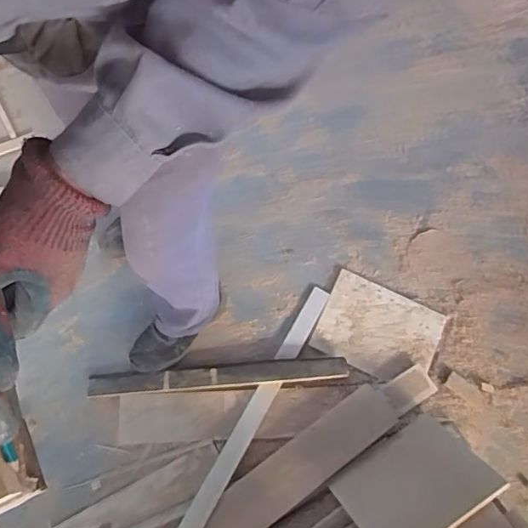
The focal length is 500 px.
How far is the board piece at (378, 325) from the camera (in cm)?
127.2
